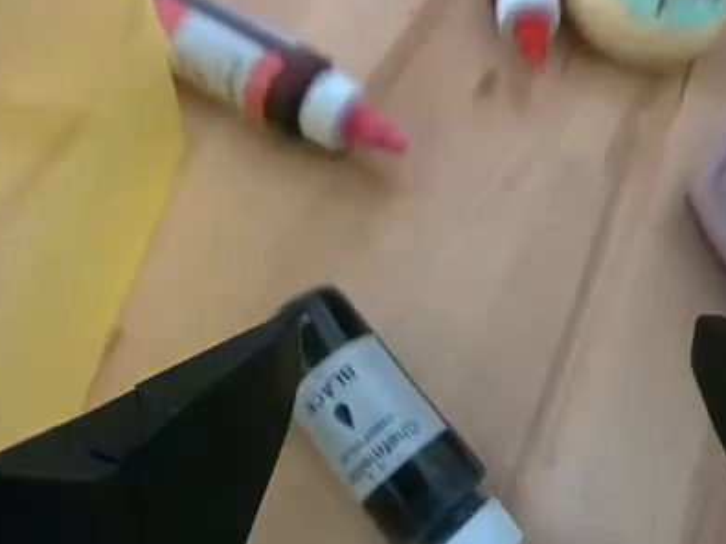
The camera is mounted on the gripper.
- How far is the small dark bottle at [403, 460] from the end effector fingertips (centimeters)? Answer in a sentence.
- From the fingertips, the distance to the small dark bottle at [403, 460] comes to 7.4 cm.
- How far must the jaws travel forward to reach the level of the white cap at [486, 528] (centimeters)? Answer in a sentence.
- To be level with the white cap at [486, 528], the gripper must still advance 3.1 cm.
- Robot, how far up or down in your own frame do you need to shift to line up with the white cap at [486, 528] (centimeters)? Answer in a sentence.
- In the wrist view, the vertical jog that puts the tool tip in line with the white cap at [486, 528] is 7.8 cm down.
